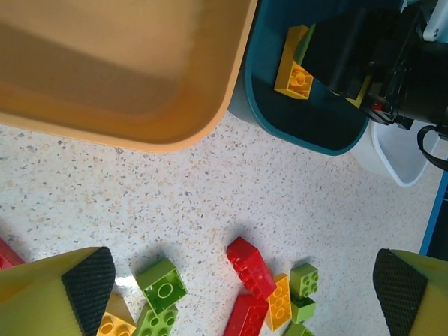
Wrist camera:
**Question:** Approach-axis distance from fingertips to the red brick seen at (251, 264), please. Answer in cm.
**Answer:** Approx. 13.9 cm.

